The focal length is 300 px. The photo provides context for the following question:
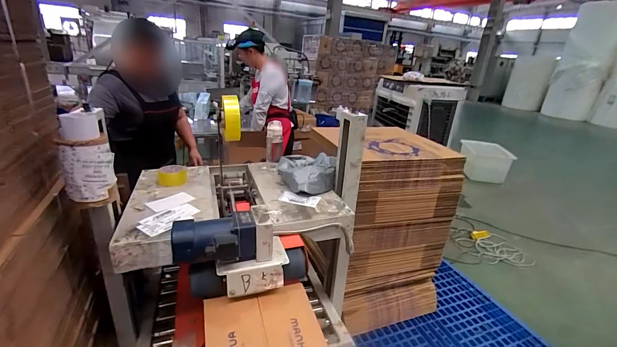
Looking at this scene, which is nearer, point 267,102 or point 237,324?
point 237,324

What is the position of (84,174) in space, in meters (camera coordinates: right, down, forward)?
(-0.498, 0.002, 0.676)

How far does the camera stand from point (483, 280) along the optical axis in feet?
6.839

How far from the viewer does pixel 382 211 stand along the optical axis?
132.2 cm

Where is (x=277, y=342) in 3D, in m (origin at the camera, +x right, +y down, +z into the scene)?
(-0.069, 0.380, 0.683)

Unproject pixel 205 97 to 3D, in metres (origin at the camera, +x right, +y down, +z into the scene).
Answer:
(-0.853, -0.630, 2.522)

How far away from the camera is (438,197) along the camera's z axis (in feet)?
4.516

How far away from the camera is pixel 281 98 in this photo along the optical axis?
2007 mm

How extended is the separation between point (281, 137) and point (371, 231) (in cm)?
57.4

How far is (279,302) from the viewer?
776 millimetres

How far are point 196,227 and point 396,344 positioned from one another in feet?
3.986

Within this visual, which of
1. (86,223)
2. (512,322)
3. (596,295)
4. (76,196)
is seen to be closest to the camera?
(76,196)

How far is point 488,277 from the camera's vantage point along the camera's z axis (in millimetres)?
2097

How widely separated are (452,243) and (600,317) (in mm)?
915

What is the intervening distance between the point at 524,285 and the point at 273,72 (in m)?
2.222

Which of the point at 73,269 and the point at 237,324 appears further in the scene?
the point at 73,269

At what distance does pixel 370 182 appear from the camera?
4.153 ft

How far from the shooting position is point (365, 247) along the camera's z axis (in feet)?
4.524

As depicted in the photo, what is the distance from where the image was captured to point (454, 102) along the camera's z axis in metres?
1.988

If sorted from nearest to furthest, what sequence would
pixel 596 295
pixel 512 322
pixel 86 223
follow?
pixel 86 223
pixel 512 322
pixel 596 295

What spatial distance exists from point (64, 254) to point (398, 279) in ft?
4.403

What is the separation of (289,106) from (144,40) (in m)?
0.928

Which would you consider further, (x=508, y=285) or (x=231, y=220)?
(x=508, y=285)
